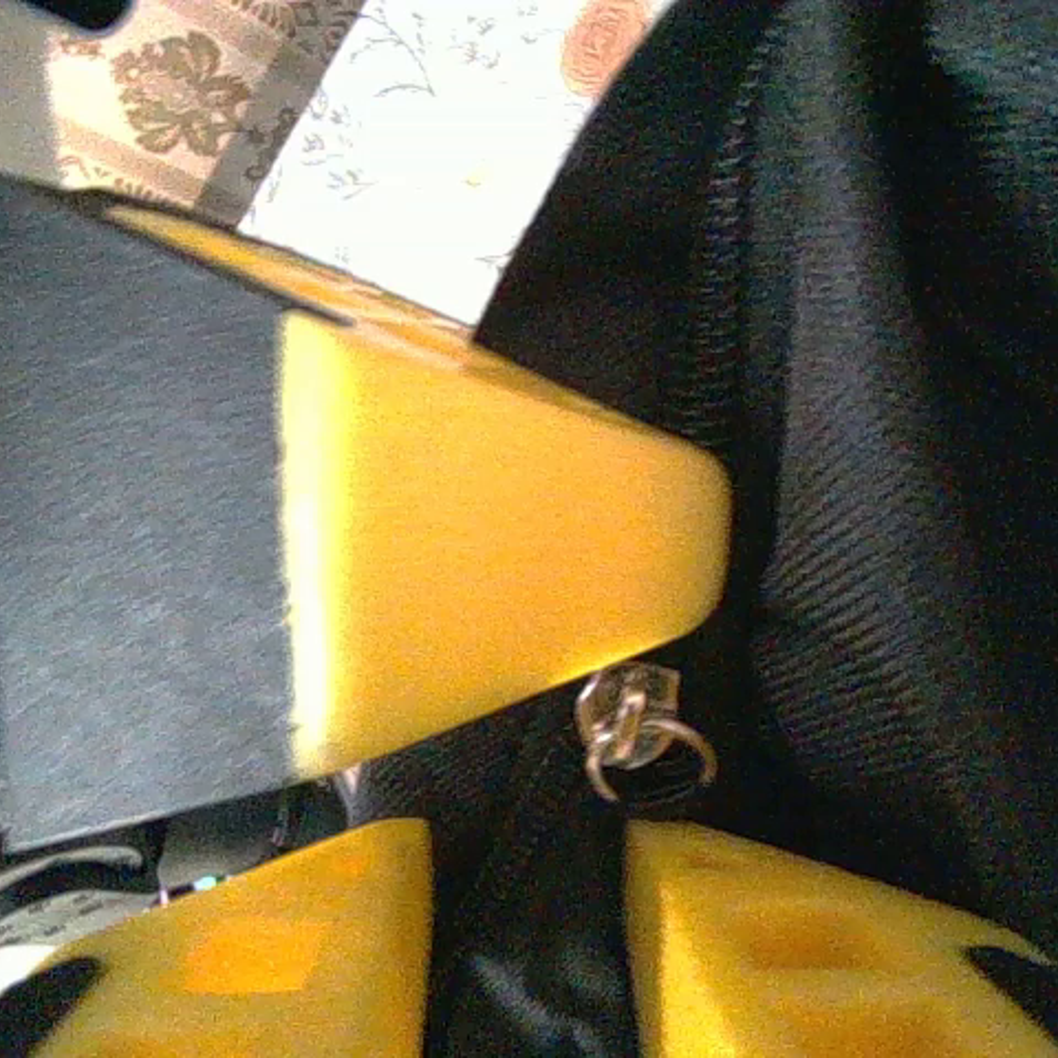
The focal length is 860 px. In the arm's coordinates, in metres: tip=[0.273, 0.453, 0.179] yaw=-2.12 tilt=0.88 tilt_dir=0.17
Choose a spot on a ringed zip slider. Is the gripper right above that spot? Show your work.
Ringed zip slider: at (627, 706)
Going straight down, the gripper lands at: (528, 856)
Error right in the picture ≈ 0.018 m
Error up in the picture ≈ 0.016 m
Picture right, in the arm's axes = (cos(yaw), sin(yaw)) = (cos(-2.12), sin(-2.12)) = (-0.522, -0.853)
Picture up, in the arm's axes = (-sin(yaw), cos(yaw)) = (0.853, -0.522)
Move = error right × picture right + error up × picture up = 0.018 × (-0.522, -0.853) + 0.016 × (0.853, -0.522) = (0.004, -0.024) m
Goal = tip + move = (0.273, 0.453) + (0.004, -0.024) = (0.277, 0.429) m
Length of the move = √(0.004² + (-0.024)²) = 0.024 m
Lined up (within 0.02 m)? 0.024 ≥ 0.02, so no
